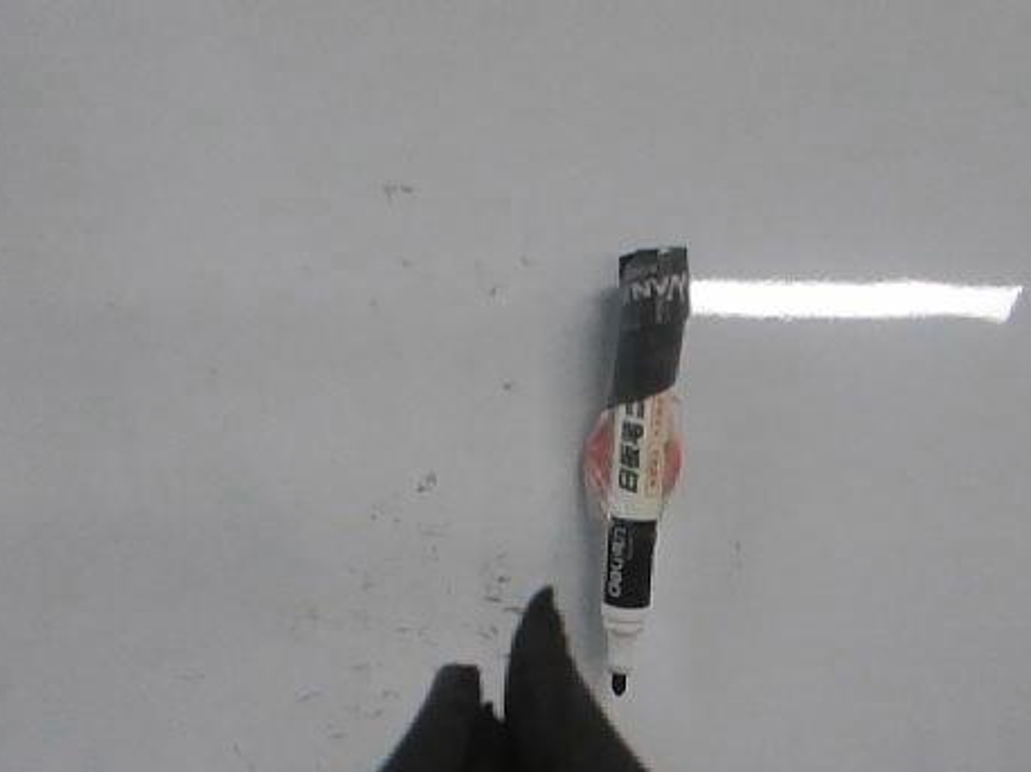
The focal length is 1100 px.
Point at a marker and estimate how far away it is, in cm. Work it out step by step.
Pixel: (633, 451)
Endpoints: (608, 636), (663, 248)
Size in the image = √((663 − 608)² + (636 − 248)²) = 392 px
Physical size ≈ 11.6 cm
Depth = focal length × physical size ÷ size in the image = 1100 × 11.6 ÷ 392 = 32.6 cm
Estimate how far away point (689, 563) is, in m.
0.354
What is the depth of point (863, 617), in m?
0.355
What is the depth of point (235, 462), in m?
0.354
